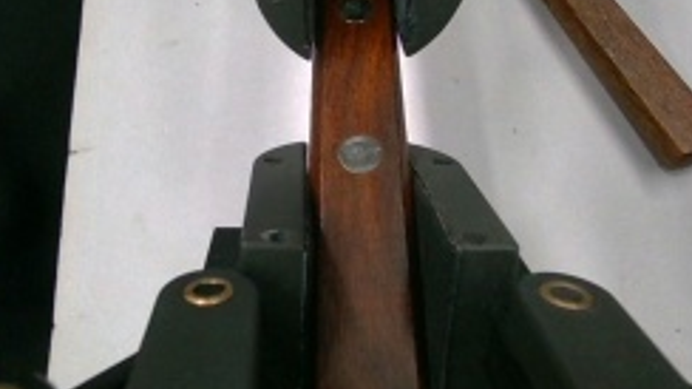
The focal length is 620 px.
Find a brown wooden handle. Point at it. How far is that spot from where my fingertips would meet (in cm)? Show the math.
Where the fingertips would meet: pixel (337, 184), depth ≈ 11.2 cm
Brown wooden handle: pixel (679, 129), depth ≈ 15.5 cm
Forward = object depth - fingertip depth = 15.5 - 11.2 = 4.3 cm
Right of the fingertips ≈ 9.0 cm
Down from the fingertips ≈ -1.1 cm
Straight-line distance = √(forward² + right² + down²) = √(4.3² + 9.0² + (-1.1)²) = 10.0 cm
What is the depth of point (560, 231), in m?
0.161
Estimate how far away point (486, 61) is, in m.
0.182
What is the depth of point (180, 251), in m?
0.171
